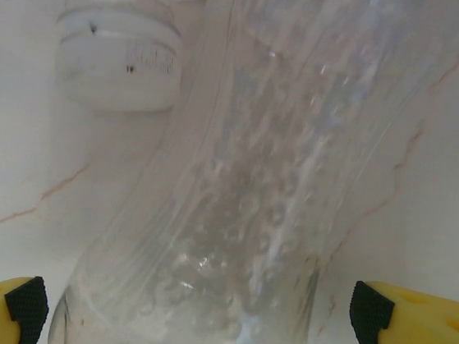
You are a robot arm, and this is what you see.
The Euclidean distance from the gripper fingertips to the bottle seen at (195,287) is 31mm.
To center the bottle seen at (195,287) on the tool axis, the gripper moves 1mm to the left and 20mm down.
